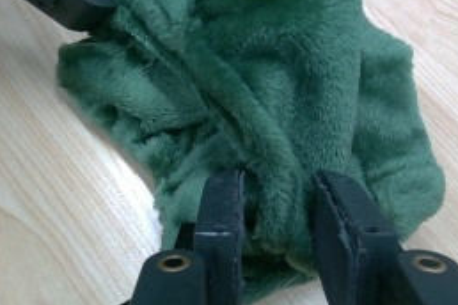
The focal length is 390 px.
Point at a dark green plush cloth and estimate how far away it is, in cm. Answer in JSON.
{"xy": [251, 80], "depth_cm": 12.6}
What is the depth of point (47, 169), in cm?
17.2
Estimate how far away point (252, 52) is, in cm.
13.1
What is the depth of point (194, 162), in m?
0.139
